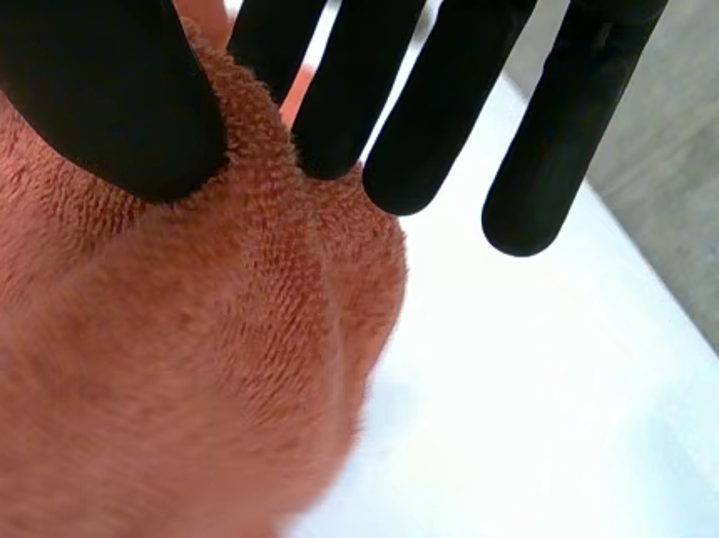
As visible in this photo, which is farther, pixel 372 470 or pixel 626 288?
pixel 626 288

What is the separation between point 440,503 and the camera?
1.082 ft

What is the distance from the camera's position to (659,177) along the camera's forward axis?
0.677 metres

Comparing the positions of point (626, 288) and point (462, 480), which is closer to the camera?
point (462, 480)

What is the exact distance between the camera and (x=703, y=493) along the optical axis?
48.5cm

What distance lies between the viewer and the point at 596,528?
393 millimetres

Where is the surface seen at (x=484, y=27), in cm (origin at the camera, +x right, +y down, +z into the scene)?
(2.4, -4.6, 12.4)

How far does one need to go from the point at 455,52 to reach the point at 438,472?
0.261 metres

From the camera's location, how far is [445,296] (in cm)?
43.4

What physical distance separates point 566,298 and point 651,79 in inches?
11.20

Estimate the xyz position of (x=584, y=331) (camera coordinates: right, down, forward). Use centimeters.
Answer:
(17.2, 4.8, 52.3)

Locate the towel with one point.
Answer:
[119, 388]

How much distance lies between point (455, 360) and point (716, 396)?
321 millimetres

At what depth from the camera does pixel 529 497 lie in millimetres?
374

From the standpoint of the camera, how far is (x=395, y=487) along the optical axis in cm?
31.8

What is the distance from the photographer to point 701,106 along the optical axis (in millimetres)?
642

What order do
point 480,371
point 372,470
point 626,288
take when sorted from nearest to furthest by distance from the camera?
point 372,470 < point 480,371 < point 626,288
